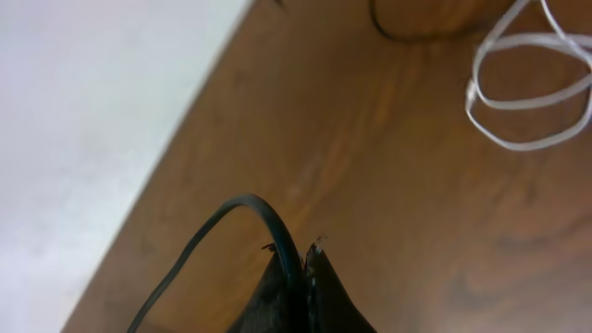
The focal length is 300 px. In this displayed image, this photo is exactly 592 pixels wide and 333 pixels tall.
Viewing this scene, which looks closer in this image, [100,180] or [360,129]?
[360,129]

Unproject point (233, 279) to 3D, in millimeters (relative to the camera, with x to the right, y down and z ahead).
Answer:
(-101, 194, 505)

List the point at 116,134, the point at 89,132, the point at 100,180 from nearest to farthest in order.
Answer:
the point at 89,132 < the point at 116,134 < the point at 100,180

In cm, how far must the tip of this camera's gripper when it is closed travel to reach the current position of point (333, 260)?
33.6

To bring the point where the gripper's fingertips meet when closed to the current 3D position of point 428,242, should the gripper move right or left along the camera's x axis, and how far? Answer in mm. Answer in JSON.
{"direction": "right", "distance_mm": 159}

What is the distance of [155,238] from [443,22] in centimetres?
63.7

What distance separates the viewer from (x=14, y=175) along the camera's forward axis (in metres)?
0.487

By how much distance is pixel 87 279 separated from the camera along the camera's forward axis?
757 mm

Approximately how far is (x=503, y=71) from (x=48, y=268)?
899mm

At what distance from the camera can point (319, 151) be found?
44.0 centimetres

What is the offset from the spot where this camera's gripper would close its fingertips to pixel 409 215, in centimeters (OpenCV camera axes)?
(14.1, 2.7, 26.9)

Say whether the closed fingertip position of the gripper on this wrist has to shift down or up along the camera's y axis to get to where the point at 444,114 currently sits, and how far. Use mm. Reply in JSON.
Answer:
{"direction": "up", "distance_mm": 95}

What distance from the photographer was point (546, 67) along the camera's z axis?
305 millimetres

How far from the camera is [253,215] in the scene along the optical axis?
495mm

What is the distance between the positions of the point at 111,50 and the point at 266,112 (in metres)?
0.258

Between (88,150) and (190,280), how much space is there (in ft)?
0.995

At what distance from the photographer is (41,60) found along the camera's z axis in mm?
415

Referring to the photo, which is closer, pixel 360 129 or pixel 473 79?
pixel 473 79

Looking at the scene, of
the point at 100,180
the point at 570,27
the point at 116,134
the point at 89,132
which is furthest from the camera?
the point at 100,180

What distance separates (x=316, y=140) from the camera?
445 mm

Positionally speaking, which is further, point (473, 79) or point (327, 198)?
point (327, 198)

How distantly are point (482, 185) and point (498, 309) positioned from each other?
12.9 cm

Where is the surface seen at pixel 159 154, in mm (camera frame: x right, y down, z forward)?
(-290, -22, 649)

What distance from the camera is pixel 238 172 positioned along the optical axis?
524 millimetres

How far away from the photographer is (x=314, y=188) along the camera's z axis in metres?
0.438

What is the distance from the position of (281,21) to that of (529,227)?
449 mm

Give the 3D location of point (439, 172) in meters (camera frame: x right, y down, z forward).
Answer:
(0.172, 0.009, 0.350)
